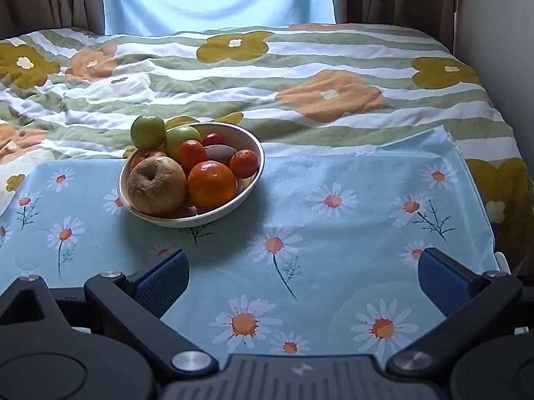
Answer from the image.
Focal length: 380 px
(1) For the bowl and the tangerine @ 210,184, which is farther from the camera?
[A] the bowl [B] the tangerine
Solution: [A]
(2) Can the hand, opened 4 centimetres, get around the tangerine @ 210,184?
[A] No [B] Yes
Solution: [A]
